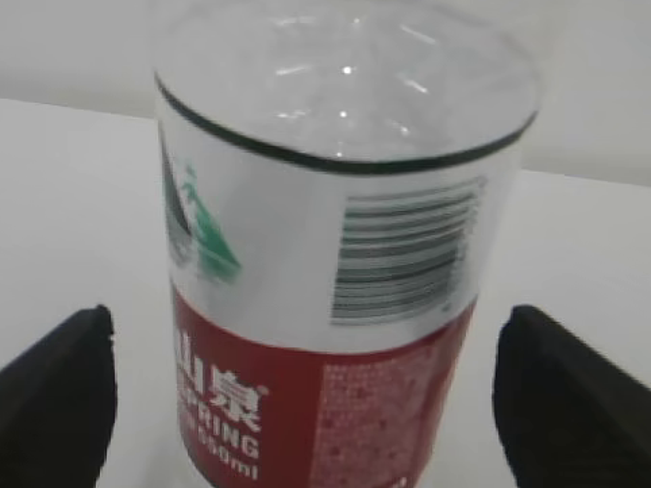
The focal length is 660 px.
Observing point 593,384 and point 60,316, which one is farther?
point 60,316

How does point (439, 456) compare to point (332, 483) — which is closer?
point (332, 483)

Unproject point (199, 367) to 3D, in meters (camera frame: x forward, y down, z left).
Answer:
(0.126, 0.023, 0.024)

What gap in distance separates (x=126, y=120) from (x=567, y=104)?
21.7cm

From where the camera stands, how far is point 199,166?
3.74 inches

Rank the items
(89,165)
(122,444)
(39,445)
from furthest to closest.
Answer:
1. (89,165)
2. (122,444)
3. (39,445)

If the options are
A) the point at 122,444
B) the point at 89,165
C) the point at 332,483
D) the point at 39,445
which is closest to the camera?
the point at 39,445

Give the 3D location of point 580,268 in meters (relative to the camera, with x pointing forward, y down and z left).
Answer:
(0.271, 0.009, -0.102)

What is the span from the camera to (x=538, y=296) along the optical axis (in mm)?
256

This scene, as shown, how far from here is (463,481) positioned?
0.635 feet

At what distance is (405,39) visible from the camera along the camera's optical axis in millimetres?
304

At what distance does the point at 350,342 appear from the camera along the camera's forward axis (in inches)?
4.25

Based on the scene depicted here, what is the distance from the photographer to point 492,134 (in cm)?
33.0

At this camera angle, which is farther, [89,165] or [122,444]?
[89,165]

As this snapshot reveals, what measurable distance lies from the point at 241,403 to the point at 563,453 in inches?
2.21

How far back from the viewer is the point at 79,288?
238 millimetres

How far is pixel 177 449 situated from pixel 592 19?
0.242 metres

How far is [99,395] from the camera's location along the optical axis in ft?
0.345

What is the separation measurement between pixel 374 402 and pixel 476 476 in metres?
0.091

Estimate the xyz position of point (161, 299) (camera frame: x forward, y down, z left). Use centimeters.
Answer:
(23.8, 2.0, 5.9)

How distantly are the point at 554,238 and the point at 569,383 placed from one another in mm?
205

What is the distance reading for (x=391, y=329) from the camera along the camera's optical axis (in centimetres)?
10.8

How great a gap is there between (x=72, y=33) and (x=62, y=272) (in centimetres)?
14.4
